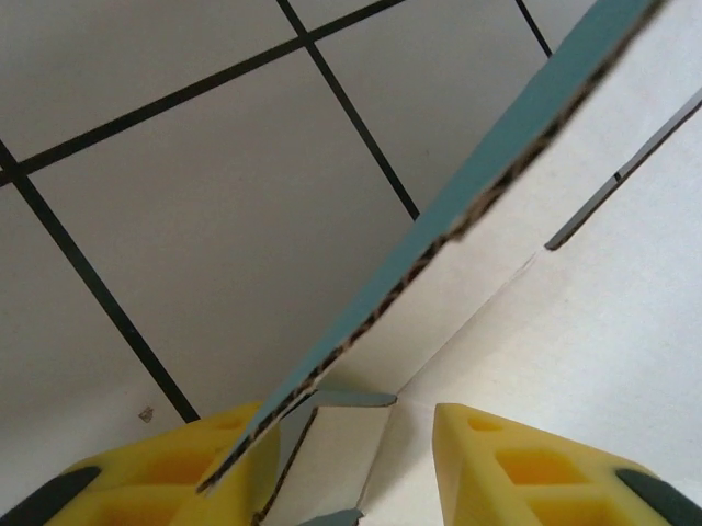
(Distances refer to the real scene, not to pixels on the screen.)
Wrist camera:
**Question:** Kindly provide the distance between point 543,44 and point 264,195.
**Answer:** 143 millimeters

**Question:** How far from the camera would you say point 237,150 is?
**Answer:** Close to 140 millimeters.

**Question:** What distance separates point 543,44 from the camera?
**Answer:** It's about 189 millimeters away.

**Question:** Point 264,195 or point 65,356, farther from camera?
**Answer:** Point 264,195 is the farther one.

